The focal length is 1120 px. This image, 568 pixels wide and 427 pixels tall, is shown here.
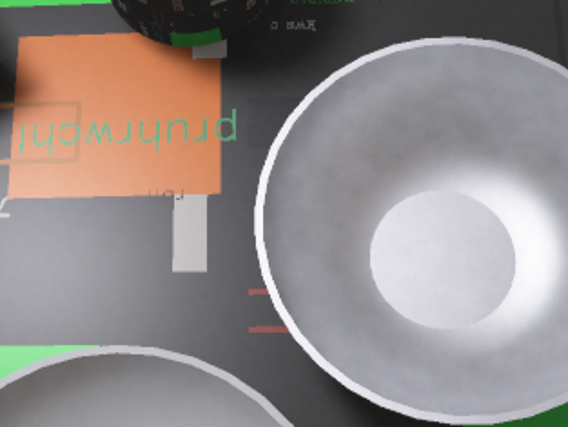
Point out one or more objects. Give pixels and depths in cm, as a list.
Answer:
- bowl (461,231): 47.4 cm

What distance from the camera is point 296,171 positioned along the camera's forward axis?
45.4 centimetres

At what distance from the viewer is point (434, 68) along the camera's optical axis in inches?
18.02

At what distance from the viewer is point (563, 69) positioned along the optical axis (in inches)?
17.30

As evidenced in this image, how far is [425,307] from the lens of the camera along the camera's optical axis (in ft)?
1.52

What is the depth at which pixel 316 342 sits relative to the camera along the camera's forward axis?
430 millimetres

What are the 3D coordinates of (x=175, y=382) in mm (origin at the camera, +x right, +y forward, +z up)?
(-42, 428, -64)

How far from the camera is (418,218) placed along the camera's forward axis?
476 millimetres

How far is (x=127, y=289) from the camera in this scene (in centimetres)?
47.4

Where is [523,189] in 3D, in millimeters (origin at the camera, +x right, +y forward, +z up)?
(100, 475, 10)

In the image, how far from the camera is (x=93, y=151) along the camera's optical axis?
1.621ft
